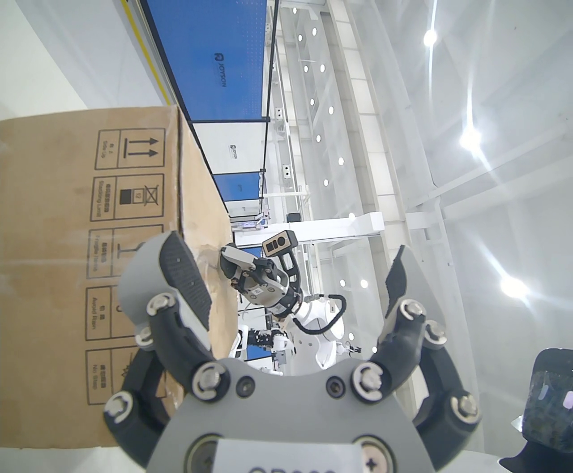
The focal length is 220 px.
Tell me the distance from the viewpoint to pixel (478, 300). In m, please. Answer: 4.374 meters
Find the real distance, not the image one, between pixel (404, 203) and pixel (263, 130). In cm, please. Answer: 591.5 centimeters
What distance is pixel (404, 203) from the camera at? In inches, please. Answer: 282.1 inches
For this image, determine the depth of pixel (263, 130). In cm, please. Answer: 300.7 centimeters
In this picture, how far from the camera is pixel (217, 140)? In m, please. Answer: 3.117 meters
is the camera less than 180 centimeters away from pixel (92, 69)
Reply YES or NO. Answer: YES
